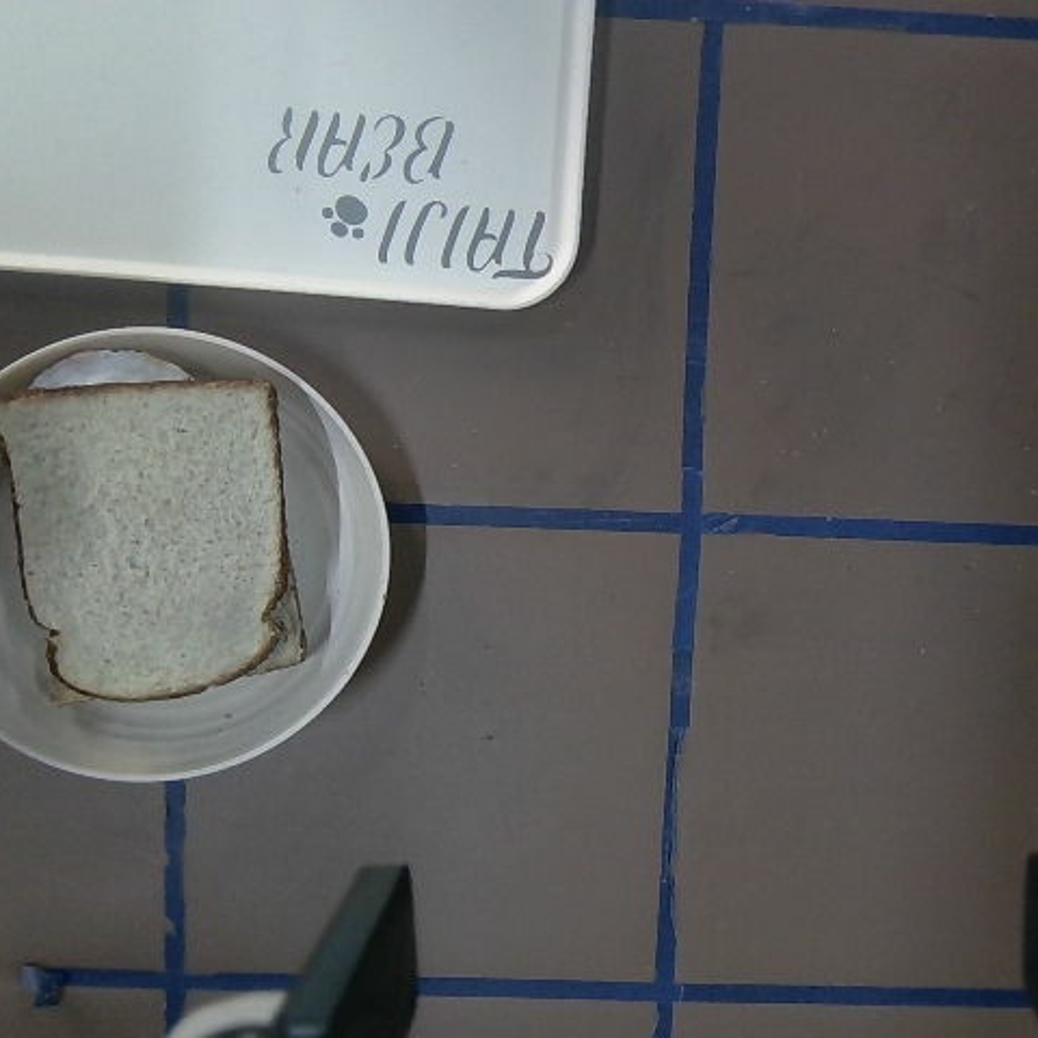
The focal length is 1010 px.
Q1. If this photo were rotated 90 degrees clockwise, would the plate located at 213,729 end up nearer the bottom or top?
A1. top

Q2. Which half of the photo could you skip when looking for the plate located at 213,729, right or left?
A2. right

